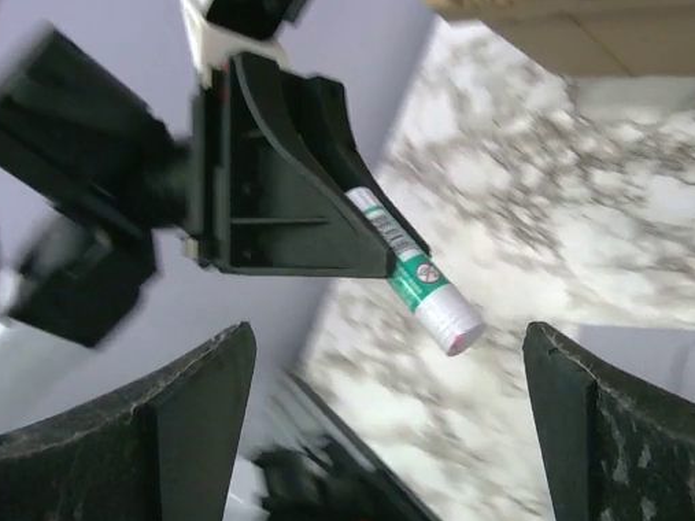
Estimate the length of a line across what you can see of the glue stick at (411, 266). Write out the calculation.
Physical span ≈ 1.8 cm
Edges: (390, 284), (425, 255)
Span in pixels = √((425 - 390)² + (284 - 255)²) = 45 px
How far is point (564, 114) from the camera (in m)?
0.559
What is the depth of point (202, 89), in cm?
24.0
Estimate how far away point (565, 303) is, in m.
0.497
